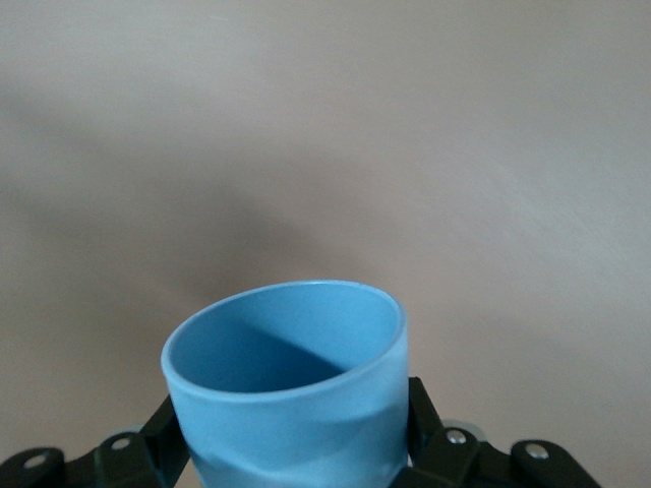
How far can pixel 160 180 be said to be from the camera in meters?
0.353

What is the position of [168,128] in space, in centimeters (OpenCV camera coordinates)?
(-14.0, -10.3, 34.3)

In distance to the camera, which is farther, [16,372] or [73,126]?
[16,372]

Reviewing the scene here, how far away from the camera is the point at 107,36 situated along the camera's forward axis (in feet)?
1.099

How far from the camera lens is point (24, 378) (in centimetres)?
41.8

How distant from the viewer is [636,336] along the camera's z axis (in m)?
0.306

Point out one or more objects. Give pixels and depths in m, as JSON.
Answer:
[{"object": "light-blue cup", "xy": [290, 390], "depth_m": 0.101}]

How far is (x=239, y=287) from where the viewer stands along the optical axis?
358 millimetres

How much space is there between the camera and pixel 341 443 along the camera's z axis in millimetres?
107

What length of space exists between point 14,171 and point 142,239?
0.144m

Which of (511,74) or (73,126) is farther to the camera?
(73,126)

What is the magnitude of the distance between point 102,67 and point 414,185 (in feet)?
0.947

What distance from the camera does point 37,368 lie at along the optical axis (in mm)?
413

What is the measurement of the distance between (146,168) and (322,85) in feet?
0.570

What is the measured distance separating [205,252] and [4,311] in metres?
0.241

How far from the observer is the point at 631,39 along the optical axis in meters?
0.273

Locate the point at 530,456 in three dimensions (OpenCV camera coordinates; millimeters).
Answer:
(51, 53, 97)

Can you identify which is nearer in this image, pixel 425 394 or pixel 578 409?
pixel 425 394
